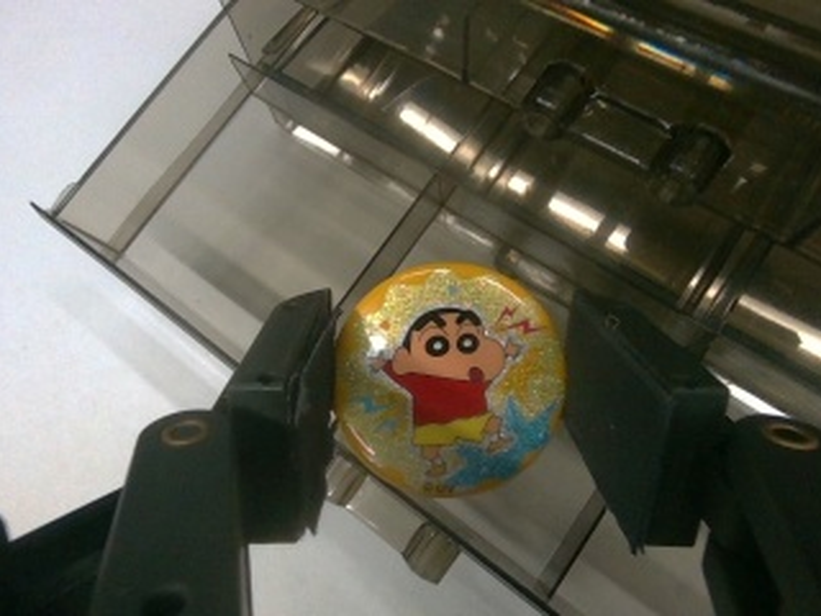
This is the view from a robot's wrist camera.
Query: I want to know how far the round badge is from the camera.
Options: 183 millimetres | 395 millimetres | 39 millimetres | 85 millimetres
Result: 85 millimetres
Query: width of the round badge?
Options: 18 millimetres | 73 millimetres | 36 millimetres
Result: 36 millimetres
